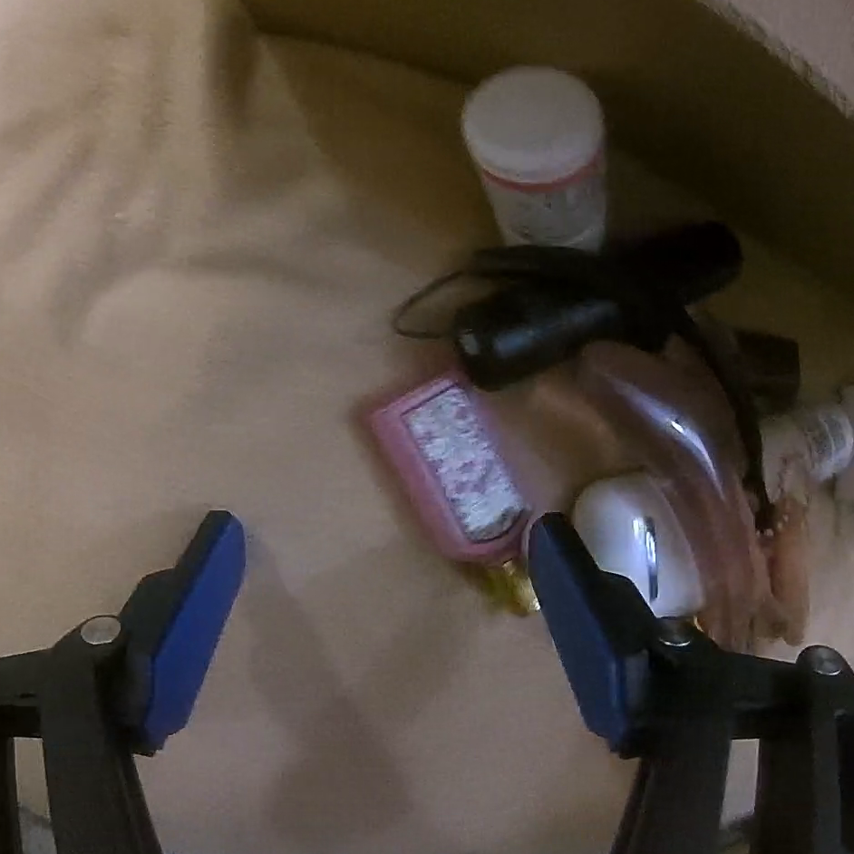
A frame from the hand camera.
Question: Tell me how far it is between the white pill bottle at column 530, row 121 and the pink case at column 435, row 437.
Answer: around 6.5 centimeters

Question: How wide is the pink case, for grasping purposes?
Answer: around 2.1 centimeters

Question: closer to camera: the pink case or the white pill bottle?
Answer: the white pill bottle

